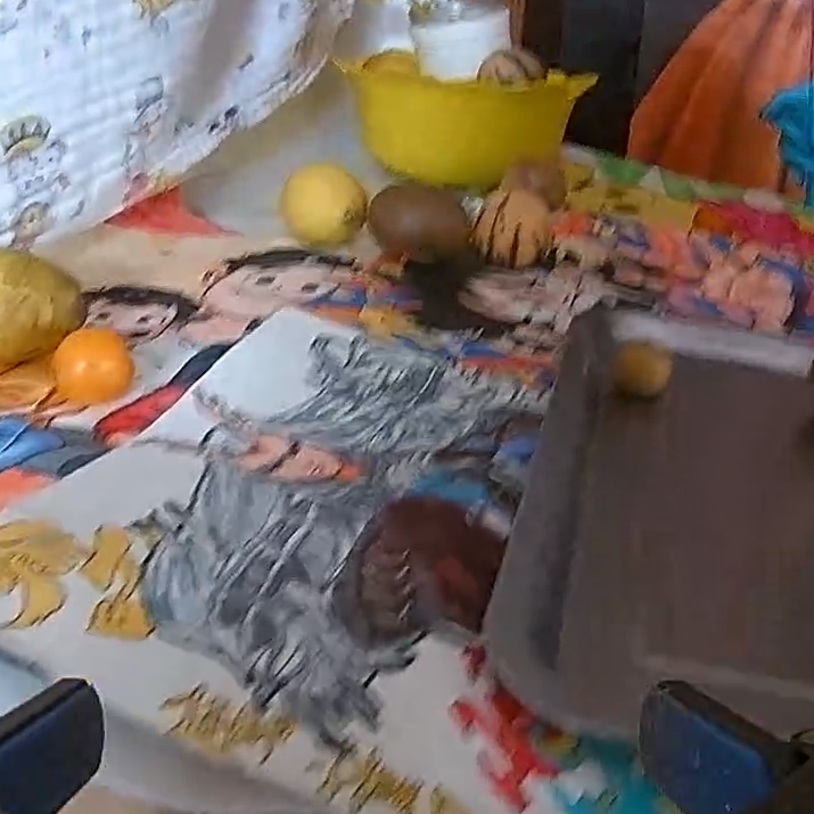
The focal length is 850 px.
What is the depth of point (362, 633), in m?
0.218
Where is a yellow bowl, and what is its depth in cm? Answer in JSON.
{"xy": [436, 131], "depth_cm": 60.7}
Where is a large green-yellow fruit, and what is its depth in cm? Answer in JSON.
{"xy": [7, 301], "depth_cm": 33.5}
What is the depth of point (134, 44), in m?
0.397
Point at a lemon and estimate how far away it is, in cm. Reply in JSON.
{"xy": [322, 204], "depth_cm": 49.1}
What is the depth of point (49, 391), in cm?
33.8
